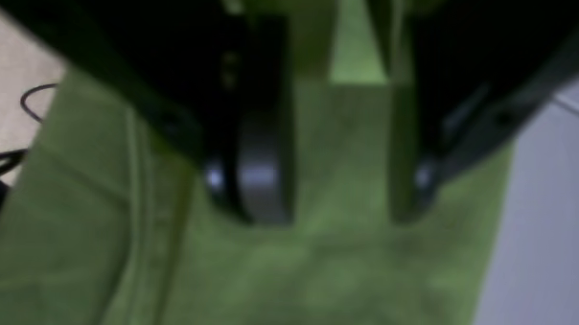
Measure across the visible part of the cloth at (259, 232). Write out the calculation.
Real size: about 13.8 cm
Edges: (34, 145), (472, 315)
Size in pixels = sqrt((472 - 34)^2 + (315 - 145)^2) = 470 px
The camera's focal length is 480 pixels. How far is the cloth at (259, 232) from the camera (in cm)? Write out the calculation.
Distance from the camera = focal length * real size / size in pixels = 480 * 13.8 / 470 = 14.1 cm
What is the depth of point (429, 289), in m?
0.15
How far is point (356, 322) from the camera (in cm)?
14.7
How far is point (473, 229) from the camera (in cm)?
14.8
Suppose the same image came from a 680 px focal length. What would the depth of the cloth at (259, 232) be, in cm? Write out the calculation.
Distance from the camera = focal length * real size / size in pixels = 680 * 13.8 / 470 = 20.0 cm
